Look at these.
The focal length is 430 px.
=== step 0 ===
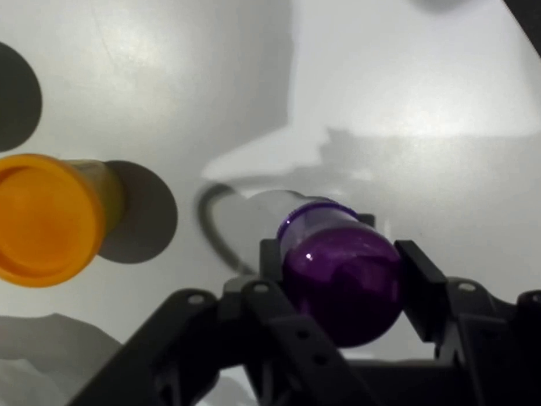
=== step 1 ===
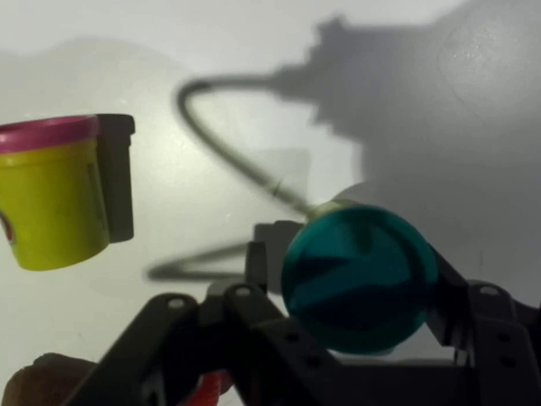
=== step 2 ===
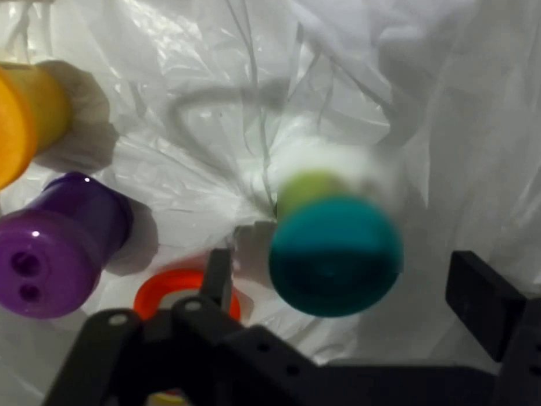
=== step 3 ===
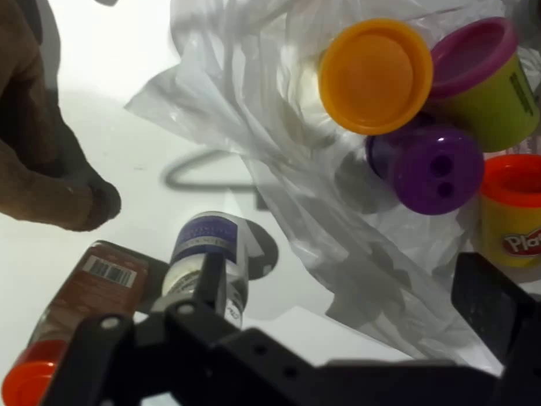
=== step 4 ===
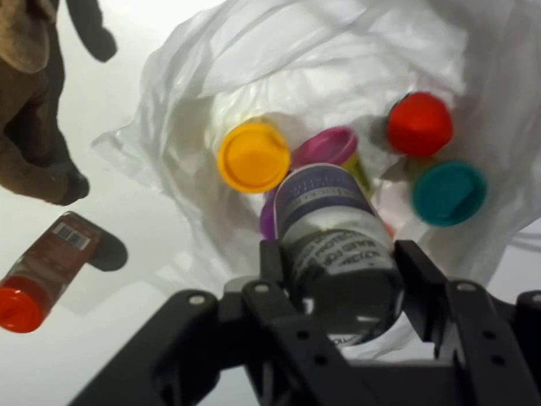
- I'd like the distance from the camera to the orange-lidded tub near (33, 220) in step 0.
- 160 mm
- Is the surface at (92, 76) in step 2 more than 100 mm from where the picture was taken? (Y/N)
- Y
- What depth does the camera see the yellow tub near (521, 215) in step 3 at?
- 235 mm
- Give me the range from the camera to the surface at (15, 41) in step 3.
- 201 mm
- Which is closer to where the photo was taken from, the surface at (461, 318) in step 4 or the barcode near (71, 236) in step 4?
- The surface at (461, 318) in step 4
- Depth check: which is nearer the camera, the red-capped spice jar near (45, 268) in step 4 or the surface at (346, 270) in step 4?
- The surface at (346, 270) in step 4
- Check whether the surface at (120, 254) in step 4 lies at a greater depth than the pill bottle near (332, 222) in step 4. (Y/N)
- Y
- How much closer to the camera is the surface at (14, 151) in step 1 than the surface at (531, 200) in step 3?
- 84 mm
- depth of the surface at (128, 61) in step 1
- 183 mm
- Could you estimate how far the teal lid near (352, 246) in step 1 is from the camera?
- 146 mm
